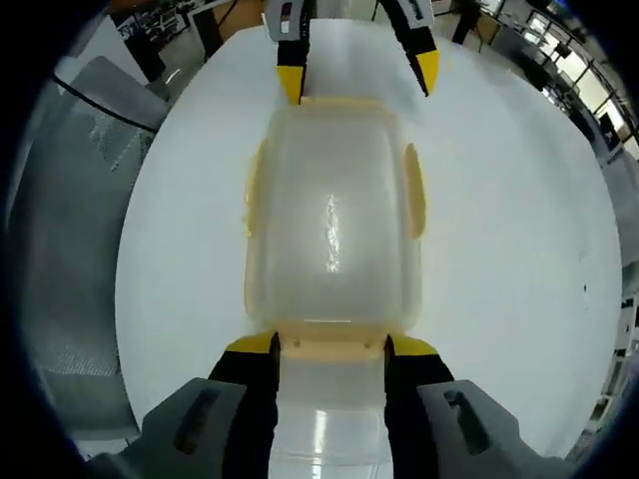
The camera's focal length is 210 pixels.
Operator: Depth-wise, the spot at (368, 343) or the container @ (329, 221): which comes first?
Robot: the spot at (368, 343)
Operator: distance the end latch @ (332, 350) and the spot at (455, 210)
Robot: ~135 mm
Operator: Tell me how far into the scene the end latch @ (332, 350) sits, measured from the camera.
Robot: ~118 mm
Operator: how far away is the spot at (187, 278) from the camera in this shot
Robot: ~132 mm
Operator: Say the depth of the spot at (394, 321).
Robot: ~124 mm
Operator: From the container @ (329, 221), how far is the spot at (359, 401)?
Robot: ~127 mm
